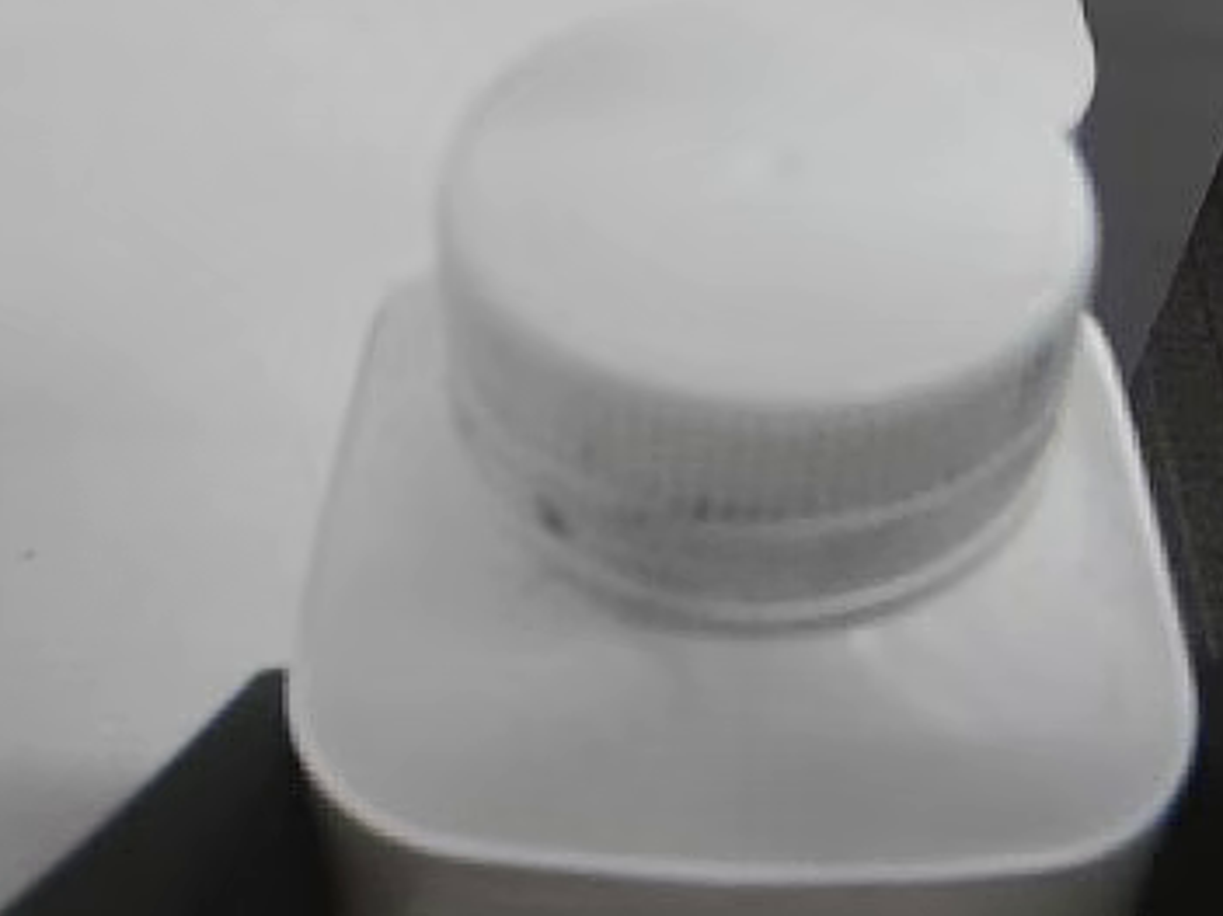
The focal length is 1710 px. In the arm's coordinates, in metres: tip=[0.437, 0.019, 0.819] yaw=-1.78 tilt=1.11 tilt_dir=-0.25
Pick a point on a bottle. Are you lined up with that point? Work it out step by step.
Bottle: pixel (743, 802)
Going straight down, the gripper lands at: (746, 801)
Error right in the image ≈ -0.002 m
Error up in the image ≈ -0.010 m
Image right, in the arm's axes = (cos(yaw), sin(yaw)) = (cos(-1.78), sin(-1.78)) = (-0.208, -0.978)
Image up, in the arm's axes = (-sin(yaw), cos(yaw)) = (0.978, -0.208)
Move = error right * image right + error up * image up = -0.002 * (-0.208, -0.978) + (-0.010) * (0.978, -0.208) = (-0.009, 0.004) m
New position = tip + move = (0.437, 0.019) + (-0.009, 0.004) = (0.428, 0.023) m
Length of the move = sqrt((-0.009)^2 + 0.004^2) = 0.010 m
Lined up (within 0.02 m)? 0.010 < 0.02, so yes
